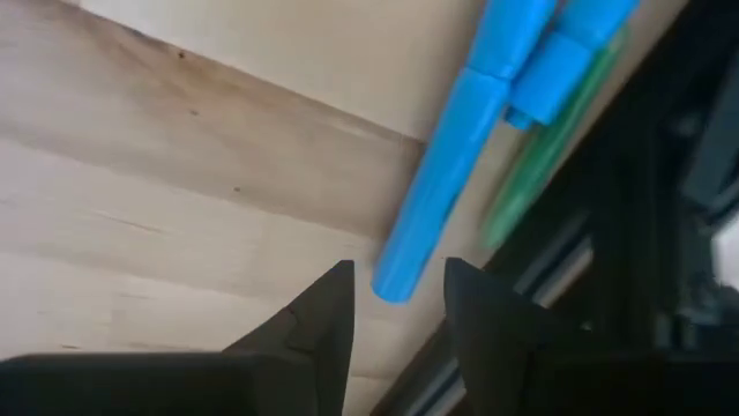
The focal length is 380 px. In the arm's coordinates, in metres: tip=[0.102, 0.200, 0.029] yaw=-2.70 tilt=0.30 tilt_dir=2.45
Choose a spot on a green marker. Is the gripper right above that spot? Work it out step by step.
Green marker: pixel (550, 138)
Going straight down, the gripper lands at: (378, 190)
Error right in the image ≈ 0.061 m
Error up in the image ≈ 0.022 m
Image right, in the arm's axes = (cos(yaw), sin(yaw)) = (cos(-2.70), sin(-2.70)) = (-0.904, -0.427)
Image up, in the arm's axes = (-sin(yaw), cos(yaw)) = (0.427, -0.904)
Move = error right × image right + error up × image up = 0.061 × (-0.904, -0.427) + 0.022 × (0.427, -0.904) = (-0.046, -0.046) m
New position = tip + move = (0.102, 0.200) + (-0.046, -0.046) = (0.056, 0.154) m
Distance to move = √((-0.046)² + (-0.046)²) = 0.065 m
Lined up (within 0.02 m)? 0.065 ≥ 0.02, so no
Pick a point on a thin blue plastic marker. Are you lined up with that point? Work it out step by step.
Thin blue plastic marker: pixel (514, 19)
Going straight down, the gripper lands at: (378, 190)
Error right in the image ≈ 0.033 m
Error up in the image ≈ 0.063 m
Image right, in the arm's axes = (cos(yaw), sin(yaw)) = (cos(-2.70), sin(-2.70)) = (-0.904, -0.427)
Image up, in the arm's axes = (-sin(yaw), cos(yaw)) = (0.427, -0.904)
Move = error right × image right + error up × image up = 0.033 × (-0.904, -0.427) + 0.063 × (0.427, -0.904) = (-0.003, -0.071) m
New position = tip + move = (0.102, 0.200) + (-0.003, -0.071) = (0.099, 0.129) m
Distance to move = √((-0.003)² + (-0.071)²) = 0.071 m
Lined up (within 0.02 m)? 0.071 ≥ 0.02, so no
